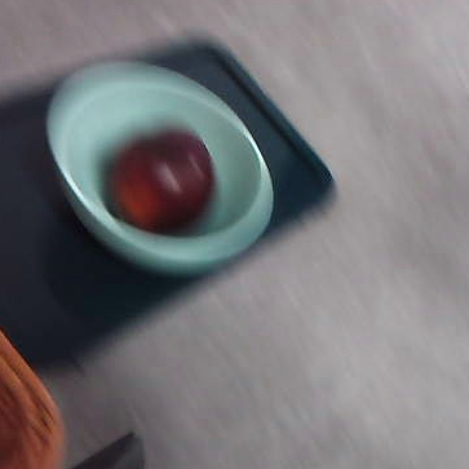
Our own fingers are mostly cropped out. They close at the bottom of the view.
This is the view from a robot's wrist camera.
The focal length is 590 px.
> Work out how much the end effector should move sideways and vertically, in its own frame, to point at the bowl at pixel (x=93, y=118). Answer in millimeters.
left: 136, up: 53
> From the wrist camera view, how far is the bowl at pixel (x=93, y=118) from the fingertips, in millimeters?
301
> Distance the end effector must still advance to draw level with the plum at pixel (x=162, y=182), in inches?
9.5
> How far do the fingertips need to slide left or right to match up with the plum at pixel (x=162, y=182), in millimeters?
left: 94
